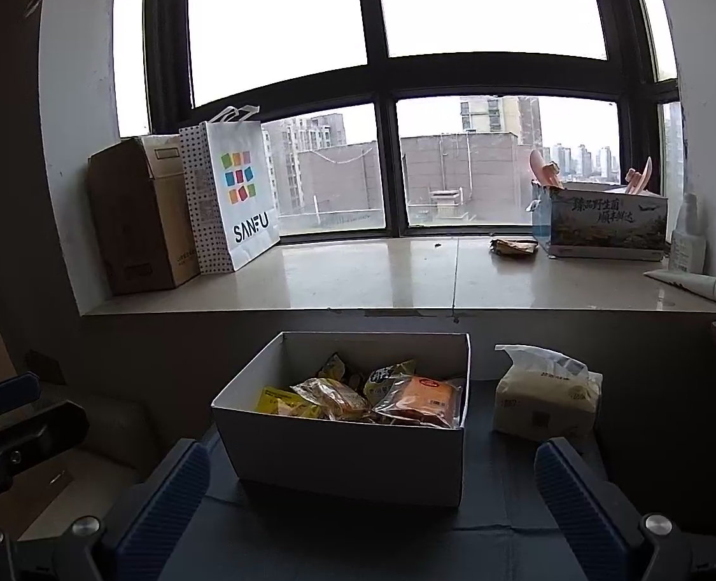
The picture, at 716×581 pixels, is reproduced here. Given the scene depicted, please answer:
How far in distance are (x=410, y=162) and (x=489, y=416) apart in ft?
2.612

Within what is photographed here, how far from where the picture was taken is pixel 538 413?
1.433ft

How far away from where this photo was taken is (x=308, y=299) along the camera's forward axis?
71.1 cm

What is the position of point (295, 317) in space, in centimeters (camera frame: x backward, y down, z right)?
(-66.7, 4.6, -10.7)

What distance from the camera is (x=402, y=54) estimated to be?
96.9cm

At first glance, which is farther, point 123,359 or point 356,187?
point 356,187

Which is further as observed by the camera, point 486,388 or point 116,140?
point 116,140

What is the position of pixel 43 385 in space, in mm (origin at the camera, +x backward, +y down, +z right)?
(-991, 289, -1084)

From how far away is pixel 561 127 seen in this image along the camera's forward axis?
94.3 cm

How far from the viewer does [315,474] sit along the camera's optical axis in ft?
1.343

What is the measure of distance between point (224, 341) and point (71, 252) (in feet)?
1.750

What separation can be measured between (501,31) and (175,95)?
1.070 meters

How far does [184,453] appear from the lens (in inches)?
3.74

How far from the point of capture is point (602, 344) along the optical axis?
21.02 inches

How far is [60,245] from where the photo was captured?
0.779m

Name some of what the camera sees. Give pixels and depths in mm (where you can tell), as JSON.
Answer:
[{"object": "soft tissue pack", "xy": [547, 400], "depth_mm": 428}, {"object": "orange packet", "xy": [426, 400], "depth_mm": 404}, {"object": "clear-wrapped pastry", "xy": [331, 396]}, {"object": "white cardboard box", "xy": [350, 460], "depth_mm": 386}]

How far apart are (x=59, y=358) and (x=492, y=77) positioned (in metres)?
1.510

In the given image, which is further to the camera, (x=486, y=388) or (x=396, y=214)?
(x=396, y=214)
